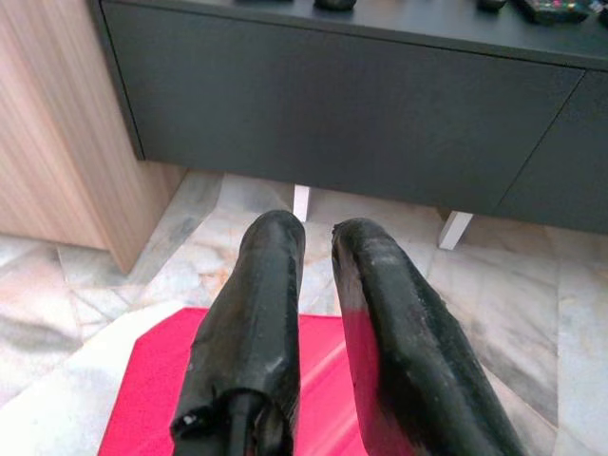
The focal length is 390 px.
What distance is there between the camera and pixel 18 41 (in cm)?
53.2

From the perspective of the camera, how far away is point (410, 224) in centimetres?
109.6

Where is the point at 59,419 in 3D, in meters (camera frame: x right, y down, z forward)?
(-0.445, 0.367, 0.710)

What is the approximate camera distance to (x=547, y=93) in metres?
0.625

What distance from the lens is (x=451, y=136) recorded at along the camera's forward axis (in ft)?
2.319

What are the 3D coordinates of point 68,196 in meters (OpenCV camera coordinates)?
(-0.445, -0.048, 0.739)

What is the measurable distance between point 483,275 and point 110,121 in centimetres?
94.2

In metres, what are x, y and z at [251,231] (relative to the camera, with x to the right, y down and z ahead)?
(-0.011, 0.002, 0.085)

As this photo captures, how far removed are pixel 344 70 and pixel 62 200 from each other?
59.0 centimetres

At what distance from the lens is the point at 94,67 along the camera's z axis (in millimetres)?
684

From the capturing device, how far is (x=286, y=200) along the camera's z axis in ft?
3.706

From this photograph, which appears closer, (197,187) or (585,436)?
(585,436)

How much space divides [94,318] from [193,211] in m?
0.370

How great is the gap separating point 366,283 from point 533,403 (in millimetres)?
936

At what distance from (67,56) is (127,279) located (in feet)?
1.649

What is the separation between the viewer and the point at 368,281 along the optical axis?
0.223 feet

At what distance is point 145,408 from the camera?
12.42 inches

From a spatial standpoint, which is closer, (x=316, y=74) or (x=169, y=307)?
(x=316, y=74)

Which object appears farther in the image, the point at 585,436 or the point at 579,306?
the point at 579,306

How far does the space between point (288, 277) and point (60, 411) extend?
86.3 cm

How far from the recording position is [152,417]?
31.1cm

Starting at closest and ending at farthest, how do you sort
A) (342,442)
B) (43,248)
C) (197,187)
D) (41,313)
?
(342,442)
(41,313)
(43,248)
(197,187)

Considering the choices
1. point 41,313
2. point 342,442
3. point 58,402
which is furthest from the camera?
point 41,313
